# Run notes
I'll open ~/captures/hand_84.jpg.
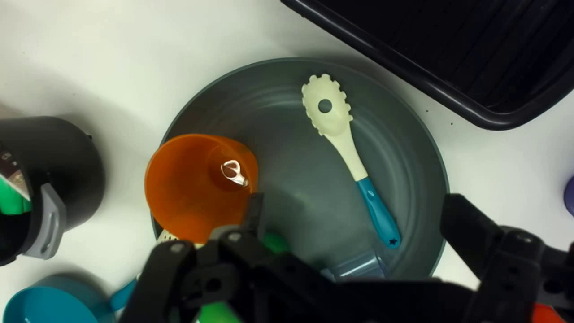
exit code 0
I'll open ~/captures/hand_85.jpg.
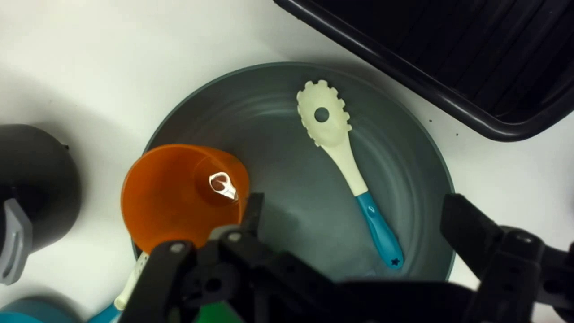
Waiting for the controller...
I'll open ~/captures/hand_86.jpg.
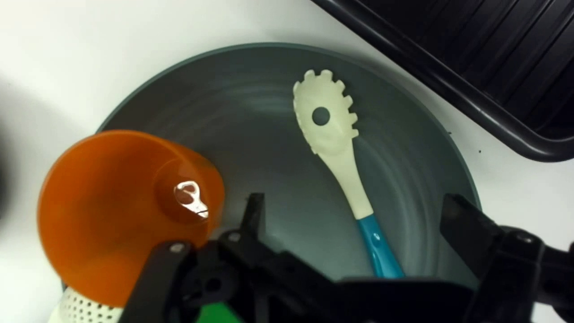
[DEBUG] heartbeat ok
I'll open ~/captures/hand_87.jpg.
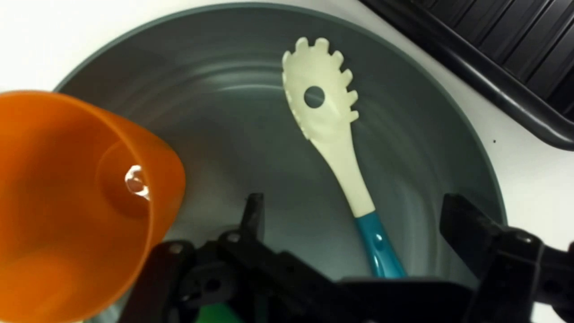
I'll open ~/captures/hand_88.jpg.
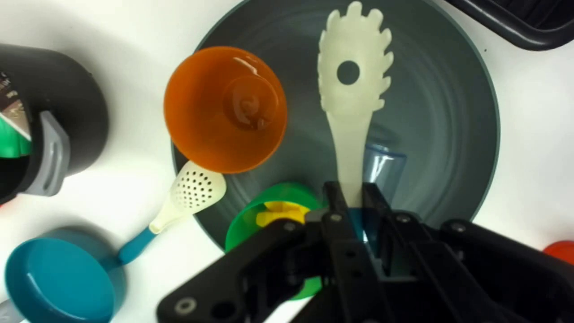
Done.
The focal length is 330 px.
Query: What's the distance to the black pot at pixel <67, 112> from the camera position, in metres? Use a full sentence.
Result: The z-distance from the camera to the black pot at pixel <67, 112> is 0.240 m.
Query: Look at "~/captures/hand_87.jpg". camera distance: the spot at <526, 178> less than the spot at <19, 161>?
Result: nope
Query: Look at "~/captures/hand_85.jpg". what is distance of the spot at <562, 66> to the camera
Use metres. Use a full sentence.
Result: The spot at <562, 66> lies at roughly 0.238 m from the camera.
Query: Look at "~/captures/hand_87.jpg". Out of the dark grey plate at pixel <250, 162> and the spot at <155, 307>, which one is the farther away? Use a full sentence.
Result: Of the dark grey plate at pixel <250, 162> and the spot at <155, 307>, the one farther from the camera is the dark grey plate at pixel <250, 162>.
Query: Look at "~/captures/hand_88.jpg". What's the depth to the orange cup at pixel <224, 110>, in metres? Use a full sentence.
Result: The distance between the lens and the orange cup at pixel <224, 110> is 0.277 m.
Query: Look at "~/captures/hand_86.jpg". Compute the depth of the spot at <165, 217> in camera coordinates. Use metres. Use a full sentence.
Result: The z-distance from the camera to the spot at <165, 217> is 0.213 m.
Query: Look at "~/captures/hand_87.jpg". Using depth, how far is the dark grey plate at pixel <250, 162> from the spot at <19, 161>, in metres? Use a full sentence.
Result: Measured in 3D, the distance from the dark grey plate at pixel <250, 162> to the spot at <19, 161> is 0.102 m.
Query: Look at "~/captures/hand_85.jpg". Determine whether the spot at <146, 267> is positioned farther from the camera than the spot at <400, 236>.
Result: nope
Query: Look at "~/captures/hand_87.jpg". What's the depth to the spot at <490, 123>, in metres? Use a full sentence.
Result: Measured from the camera, the spot at <490, 123> is 0.192 m away.
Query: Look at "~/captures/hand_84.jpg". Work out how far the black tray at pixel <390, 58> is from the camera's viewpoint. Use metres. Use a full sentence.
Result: Along the camera's viewing axis, the black tray at pixel <390, 58> is 0.248 m out.
